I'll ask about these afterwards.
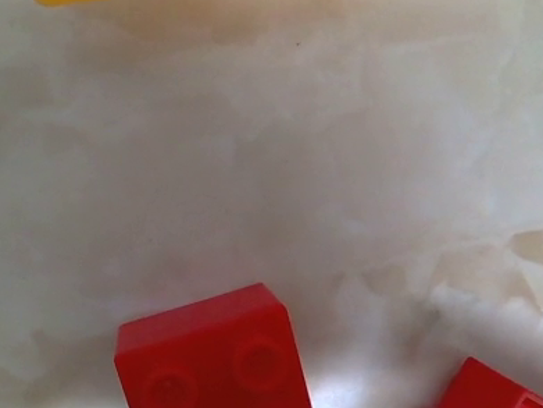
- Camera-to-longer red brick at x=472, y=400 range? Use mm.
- Close to 113 mm.
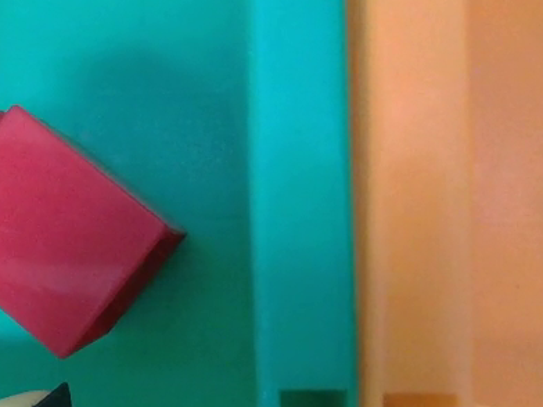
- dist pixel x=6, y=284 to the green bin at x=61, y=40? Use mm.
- About 71 mm, straight-line.
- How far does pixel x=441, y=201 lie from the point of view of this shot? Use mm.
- Roughly 55 mm from the viewpoint.
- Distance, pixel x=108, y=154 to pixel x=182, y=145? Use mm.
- Close to 18 mm.
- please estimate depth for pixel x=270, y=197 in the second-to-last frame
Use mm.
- Close to 114 mm.
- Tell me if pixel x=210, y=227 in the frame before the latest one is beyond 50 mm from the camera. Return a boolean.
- True
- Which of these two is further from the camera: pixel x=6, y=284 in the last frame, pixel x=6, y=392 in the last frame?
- Pixel x=6, y=392 in the last frame is the more distant one.
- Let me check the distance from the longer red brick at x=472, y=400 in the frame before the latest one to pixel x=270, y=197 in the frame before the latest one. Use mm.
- My estimate is 60 mm.
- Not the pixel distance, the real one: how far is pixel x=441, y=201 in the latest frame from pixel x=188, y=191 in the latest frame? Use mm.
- Somewhere around 83 mm.
